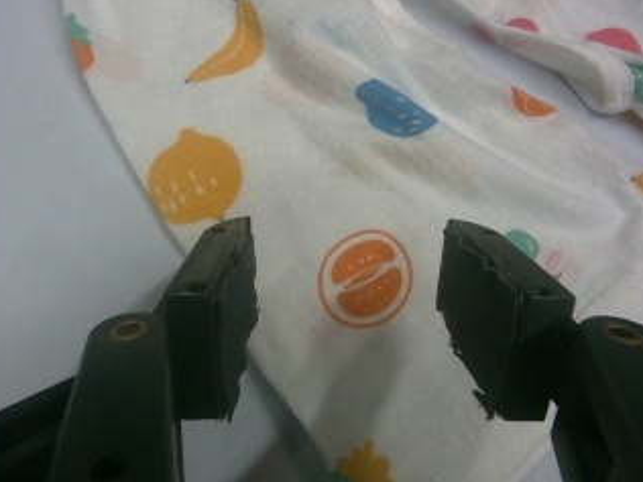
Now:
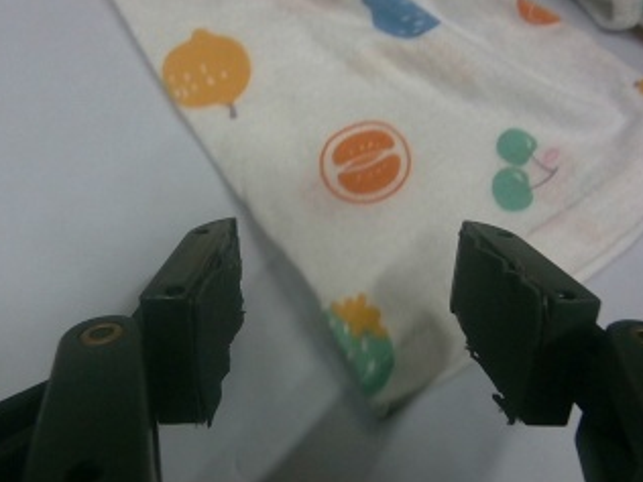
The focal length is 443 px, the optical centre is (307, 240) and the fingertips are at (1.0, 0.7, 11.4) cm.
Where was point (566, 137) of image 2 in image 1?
[567, 237]
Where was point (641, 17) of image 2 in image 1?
[632, 103]
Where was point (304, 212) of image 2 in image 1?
[302, 343]
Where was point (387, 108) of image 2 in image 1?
[386, 214]
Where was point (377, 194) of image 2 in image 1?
[379, 315]
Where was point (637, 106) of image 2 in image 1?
[636, 202]
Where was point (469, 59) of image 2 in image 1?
[468, 160]
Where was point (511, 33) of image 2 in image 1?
[507, 125]
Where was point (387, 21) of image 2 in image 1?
[383, 118]
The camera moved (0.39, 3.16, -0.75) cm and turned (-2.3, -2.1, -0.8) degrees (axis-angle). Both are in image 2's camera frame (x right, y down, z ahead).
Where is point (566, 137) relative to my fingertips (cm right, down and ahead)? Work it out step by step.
In image 1: (567, 237)
Lens distortion: small
Without the rotation = (567, 237) rotated by (2.3, 2.1, 0.8) degrees = (590, 223)
Disparity in y = 223 − 137 = 86 px
Pixels from centre = 223 − 240 = -17 px
Depth = (focal length × move down − pixels from centre × move ahead) ÷ disparity = (443 × 3.16 − (-17) × (-0.75)) ÷ 86 = (1399.88 − 12.75) ÷ 86 = 1387.13 ÷ 86 = 16.1 cm
Right of the camera = (x − centre x) × depth ÷ focal length = (566 − 307) × 16.1 ÷ 443 = 9.4 cm
Down from the camera = (y − centre y) × depth ÷ focal length = (137 − 240) × 16.1 ÷ 443 = -3.7 cm
From the fingertips = (right, down, depth) − fingertips = (9.4, -3.7, 16.1) − (1.0, 0.7, 11.4) = (8.4, -4.4, 4.7) cm
Would closing now pinch that exact spot? no
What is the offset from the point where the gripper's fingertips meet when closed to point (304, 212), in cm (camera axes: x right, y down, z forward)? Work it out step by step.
In image 1: (302, 343)
Lens distortion: small
Without the rotation = (302, 343) rotated by (2.3, 2.1, 0.8) degrees = (317, 324)
Disparity in y = 324 − 212 = 112 px
Pixels from centre = 324 − 240 = 84 px
Depth = (focal length × move down − pixels from centre × move ahead) ÷ disparity = (443 × 3.16 − 84 × (-0.75)) ÷ 112 = (1399.88 − (-63)) ÷ 112 = 1462.88 ÷ 112 = 13.1 cm
Right of the camera = (x − centre x) × depth ÷ focal length = (304 − 307) × 13.1 ÷ 443 = -0.1 cm
Down from the camera = (y − centre y) × depth ÷ focal length = (212 − 240) × 13.1 ÷ 443 = -0.8 cm
From the fingertips = (right, down, depth) − fingertips = (-0.1, -0.8, 13.1) − (1.0, 0.7, 11.4) = (-1.1, -1.5, 1.7) cm
Would closing now pinch that exact spot? no
